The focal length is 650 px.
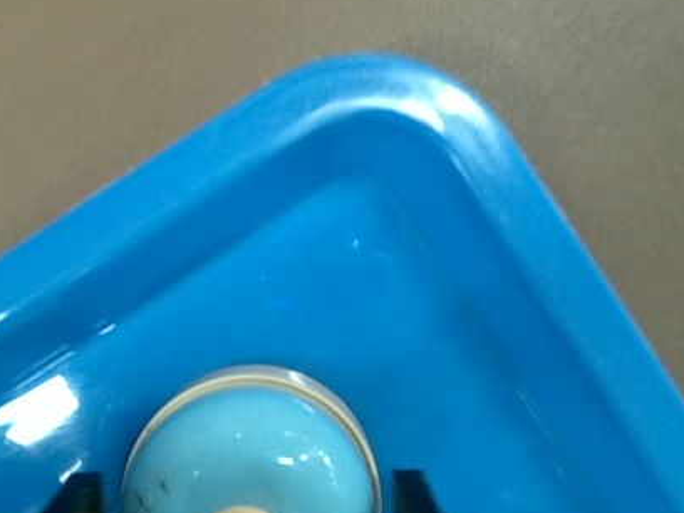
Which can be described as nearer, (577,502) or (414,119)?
(414,119)

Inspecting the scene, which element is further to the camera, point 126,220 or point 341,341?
point 341,341

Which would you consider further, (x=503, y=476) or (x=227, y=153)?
(x=503, y=476)

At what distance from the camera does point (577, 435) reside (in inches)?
6.46

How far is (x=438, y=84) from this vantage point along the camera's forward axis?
0.145m

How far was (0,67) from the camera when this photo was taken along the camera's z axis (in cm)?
17.1

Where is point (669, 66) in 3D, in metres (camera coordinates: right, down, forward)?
(0.088, -0.051, 0.182)

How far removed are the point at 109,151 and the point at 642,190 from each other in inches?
5.68

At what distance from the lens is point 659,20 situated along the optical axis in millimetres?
182

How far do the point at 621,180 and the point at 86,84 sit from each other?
0.483ft

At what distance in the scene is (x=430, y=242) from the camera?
172 mm

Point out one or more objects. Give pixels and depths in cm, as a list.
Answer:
- bell [248,508]: 13.0 cm

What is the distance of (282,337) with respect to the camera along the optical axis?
170 millimetres

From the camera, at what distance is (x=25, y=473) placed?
0.165m

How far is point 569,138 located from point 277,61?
81 mm

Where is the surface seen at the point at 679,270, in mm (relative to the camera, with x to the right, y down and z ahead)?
(90, 4, 180)

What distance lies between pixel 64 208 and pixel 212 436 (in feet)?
0.257

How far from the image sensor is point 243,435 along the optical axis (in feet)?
0.449
